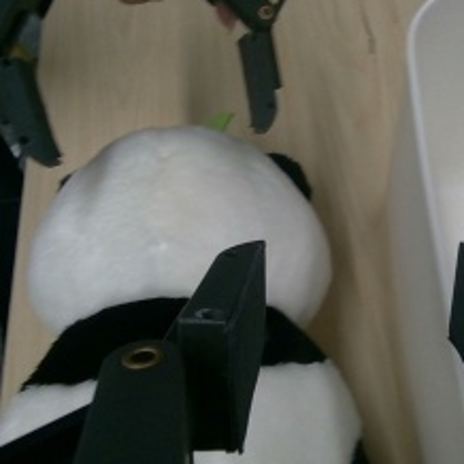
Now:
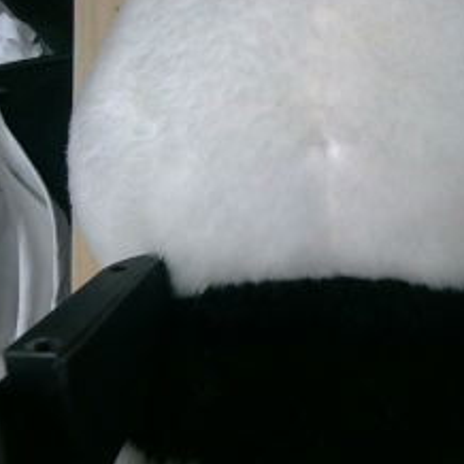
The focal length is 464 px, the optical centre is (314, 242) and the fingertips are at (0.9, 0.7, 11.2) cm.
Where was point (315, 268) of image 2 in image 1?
[151, 294]
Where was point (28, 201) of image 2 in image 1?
out of view
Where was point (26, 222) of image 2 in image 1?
out of view
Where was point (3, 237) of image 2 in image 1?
out of view
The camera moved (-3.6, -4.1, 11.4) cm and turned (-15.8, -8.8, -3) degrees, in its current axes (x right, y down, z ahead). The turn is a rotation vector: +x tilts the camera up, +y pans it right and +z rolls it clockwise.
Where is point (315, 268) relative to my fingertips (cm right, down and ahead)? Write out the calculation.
Match in image 1: (151, 294)
Lens distortion: small
Corrected for the turn = (151, 294) rotated by (15.8, 8.8, 3) degrees = (228, 159)
Disparity in y = 159 − 268 = -109 px
Pixels from centre = 159 − 242 = -83 px
Depth = (focal length × move down − pixels from centre × move ahead) / disparity = (464 × (-4.1) − (-83) × 11.4) / (-109) = (-1902.4 − (-946.2)) / (-109) = -956.2 / (-109) = 8.8 cm
Right of the camera = (x − centre x) × depth / focal length = (315 − 314) × 8.8 / 464 = 0.0 cm
Down from the camera = (y − centre y) × depth / focal length = (268 − 242) × 8.8 / 464 = 0.5 cm
From the fingertips = (right, down, depth) − fingertips = (0.0, 0.5, 8.8) − (0.9, 0.7, 11.2) = (-0.9, -0.2, -2.4) cm
Between the fingers? yes
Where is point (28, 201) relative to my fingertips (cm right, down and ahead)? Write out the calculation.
Match in image 1: out of view, so can't triangulate
Estimated depth ≈ 28.9 cm
Right of the camera ≈ -18.0 cm
Down from the camera ≈ -2.6 cm
From the fingertips = (right, down, depth) − fingertips = (-18.0, -2.6, 28.9) − (0.9, 0.7, 11.2) = (-18.9, -3.3, 17.7) cm
Between the fingers? no
